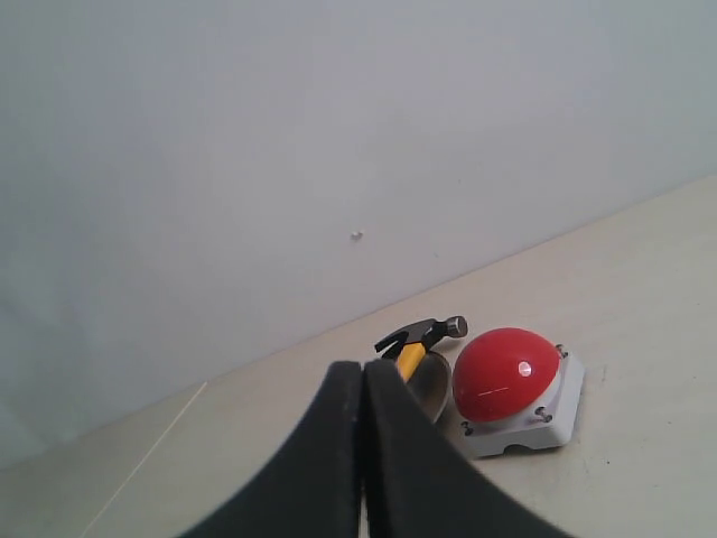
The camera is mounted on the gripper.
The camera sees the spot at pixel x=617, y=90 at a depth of 59 cm.
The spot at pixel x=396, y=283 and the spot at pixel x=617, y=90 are 41 cm apart.
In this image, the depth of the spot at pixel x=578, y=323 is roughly 53 cm.
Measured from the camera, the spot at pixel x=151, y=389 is 122 cm away.
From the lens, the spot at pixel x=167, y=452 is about 95 cm away.
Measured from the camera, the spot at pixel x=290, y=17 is 69 cm away.
